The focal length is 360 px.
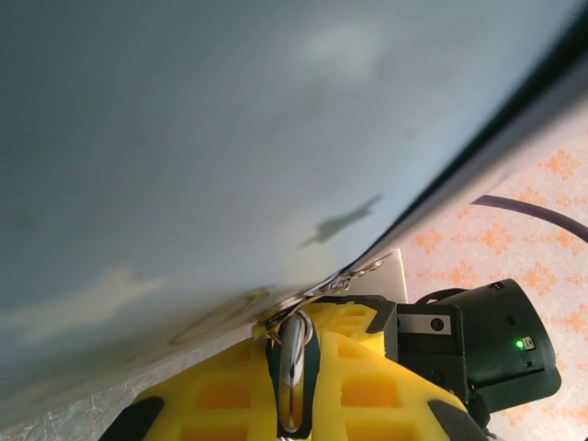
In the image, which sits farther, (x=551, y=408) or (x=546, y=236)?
(x=546, y=236)

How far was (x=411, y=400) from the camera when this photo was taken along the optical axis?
0.201 ft

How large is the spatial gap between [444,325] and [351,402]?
0.381 ft

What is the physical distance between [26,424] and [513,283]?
0.263 meters

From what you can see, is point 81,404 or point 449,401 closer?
point 449,401

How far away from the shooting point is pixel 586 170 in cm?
66.1

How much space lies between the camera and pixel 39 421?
5.88 inches

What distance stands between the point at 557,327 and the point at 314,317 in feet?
2.180

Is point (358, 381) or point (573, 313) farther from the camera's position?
point (573, 313)

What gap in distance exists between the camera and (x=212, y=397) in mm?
68

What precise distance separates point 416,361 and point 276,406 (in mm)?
124

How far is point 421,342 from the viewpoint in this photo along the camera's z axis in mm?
168

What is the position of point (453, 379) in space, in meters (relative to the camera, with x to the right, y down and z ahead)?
(0.072, 0.069, 0.157)

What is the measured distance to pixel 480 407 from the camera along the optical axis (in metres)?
0.215

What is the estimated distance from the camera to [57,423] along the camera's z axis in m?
0.157

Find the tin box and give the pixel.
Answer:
(230, 138)

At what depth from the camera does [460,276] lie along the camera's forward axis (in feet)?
2.192

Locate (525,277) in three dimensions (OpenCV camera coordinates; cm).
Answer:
(42.3, 10.0, 64.3)

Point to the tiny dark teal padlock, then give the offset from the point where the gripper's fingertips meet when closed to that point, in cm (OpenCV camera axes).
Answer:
[311, 371], offset (0.3, -0.4, -2.1)
